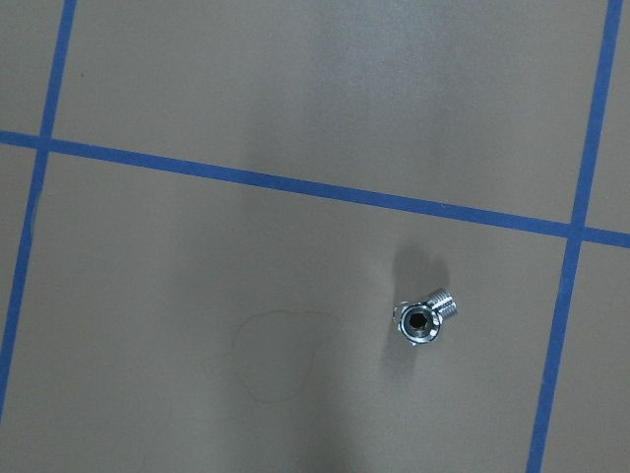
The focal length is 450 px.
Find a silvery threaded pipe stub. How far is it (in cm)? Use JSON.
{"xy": [418, 319], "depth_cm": 28.7}
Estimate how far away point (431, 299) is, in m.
0.297
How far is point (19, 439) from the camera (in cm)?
35.0
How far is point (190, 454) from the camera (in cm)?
34.0
